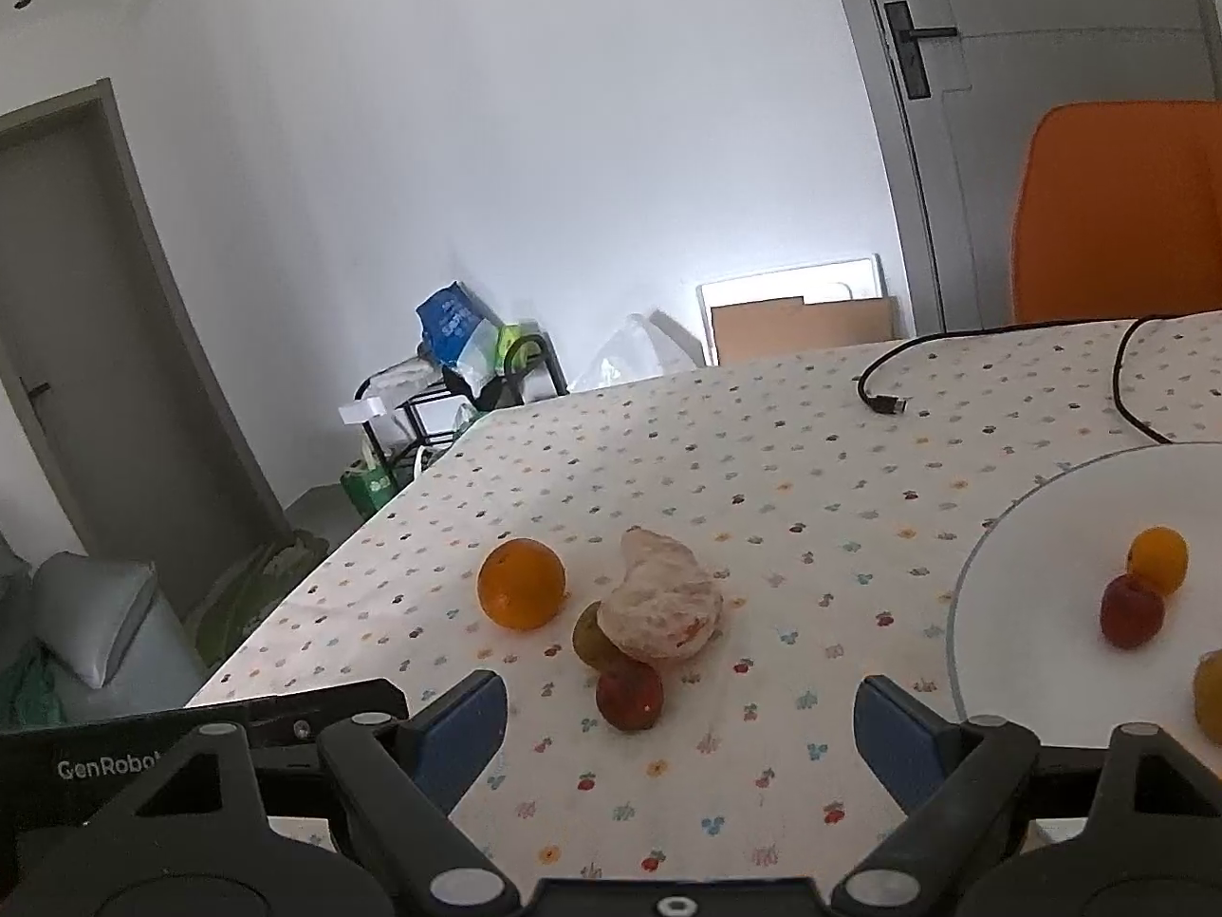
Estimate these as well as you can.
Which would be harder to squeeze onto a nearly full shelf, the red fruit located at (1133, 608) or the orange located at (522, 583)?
The orange

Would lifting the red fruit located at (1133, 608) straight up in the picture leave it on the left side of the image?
No

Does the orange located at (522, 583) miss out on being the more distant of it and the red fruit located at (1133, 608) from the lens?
No

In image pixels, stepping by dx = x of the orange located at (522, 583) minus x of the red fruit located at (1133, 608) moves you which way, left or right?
Left

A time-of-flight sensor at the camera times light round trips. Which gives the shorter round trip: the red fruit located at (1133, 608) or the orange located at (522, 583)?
The red fruit

